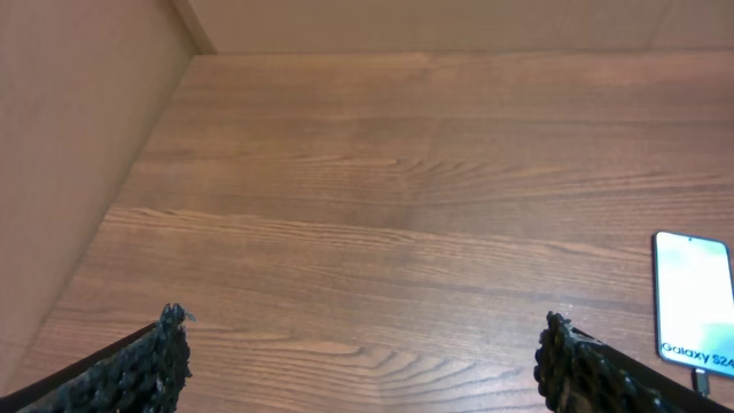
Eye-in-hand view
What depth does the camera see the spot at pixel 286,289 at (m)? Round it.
0.50 m
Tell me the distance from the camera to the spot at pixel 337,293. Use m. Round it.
0.49 m
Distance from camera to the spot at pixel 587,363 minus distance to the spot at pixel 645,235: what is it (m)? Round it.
-0.40 m
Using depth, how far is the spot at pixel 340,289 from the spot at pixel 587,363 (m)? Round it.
0.43 m
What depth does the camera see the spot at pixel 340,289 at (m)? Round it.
0.49 m
